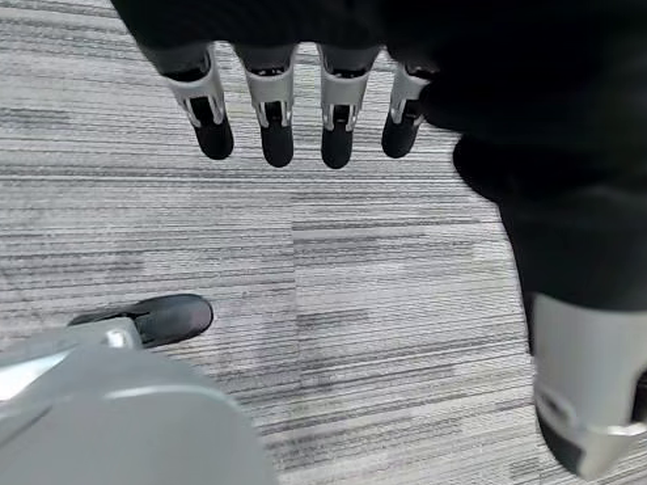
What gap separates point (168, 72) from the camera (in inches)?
5.01

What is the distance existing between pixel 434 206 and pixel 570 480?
583 mm

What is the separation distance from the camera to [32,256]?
55.7cm

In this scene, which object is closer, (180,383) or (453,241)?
(180,383)

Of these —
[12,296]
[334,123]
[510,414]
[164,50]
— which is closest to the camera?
[164,50]

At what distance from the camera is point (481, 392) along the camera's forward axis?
2.317 feet

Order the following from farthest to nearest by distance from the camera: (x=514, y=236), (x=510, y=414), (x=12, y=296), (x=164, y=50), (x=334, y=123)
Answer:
(x=510, y=414)
(x=12, y=296)
(x=334, y=123)
(x=164, y=50)
(x=514, y=236)

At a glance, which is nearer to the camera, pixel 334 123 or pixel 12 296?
pixel 334 123

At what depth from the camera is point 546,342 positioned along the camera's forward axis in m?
0.071

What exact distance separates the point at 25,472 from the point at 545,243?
0.196 m

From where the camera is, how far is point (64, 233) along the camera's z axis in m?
0.567

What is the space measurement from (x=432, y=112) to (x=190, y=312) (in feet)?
1.829

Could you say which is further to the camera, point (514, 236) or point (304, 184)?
point (304, 184)

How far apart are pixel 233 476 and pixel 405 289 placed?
0.520 metres

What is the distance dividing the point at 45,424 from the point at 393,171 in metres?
0.581

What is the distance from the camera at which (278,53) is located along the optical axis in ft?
0.402

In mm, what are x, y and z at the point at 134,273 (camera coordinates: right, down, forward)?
(-267, 44, 588)

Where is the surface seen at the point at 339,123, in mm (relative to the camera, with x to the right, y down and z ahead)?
(7, -52, 179)

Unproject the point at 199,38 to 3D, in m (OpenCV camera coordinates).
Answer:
(-0.027, -0.045, 0.093)

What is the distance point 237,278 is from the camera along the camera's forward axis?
0.617 m

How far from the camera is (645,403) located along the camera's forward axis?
65mm

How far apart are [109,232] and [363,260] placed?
1.217 feet

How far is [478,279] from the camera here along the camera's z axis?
2.330 feet
